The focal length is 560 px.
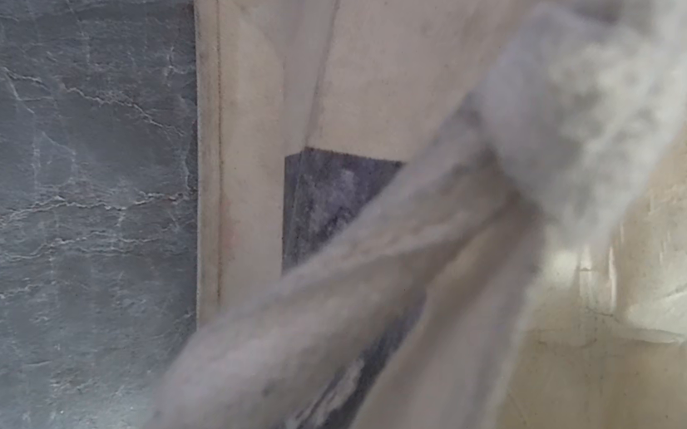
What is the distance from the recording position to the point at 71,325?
0.283m

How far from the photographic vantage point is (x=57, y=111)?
27.3 centimetres

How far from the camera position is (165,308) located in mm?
300

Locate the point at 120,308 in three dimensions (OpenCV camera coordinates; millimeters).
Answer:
(-116, 46, 291)

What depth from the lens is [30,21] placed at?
0.265 metres

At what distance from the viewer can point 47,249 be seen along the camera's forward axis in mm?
276

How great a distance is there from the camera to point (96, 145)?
11.03 inches

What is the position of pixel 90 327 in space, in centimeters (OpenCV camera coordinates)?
(-13.0, 5.4, 28.7)

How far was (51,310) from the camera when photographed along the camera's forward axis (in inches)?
11.00

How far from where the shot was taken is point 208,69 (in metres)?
0.295

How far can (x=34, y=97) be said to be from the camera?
0.880 ft

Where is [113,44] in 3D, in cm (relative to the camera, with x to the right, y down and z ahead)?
(-11.5, -8.0, 27.9)
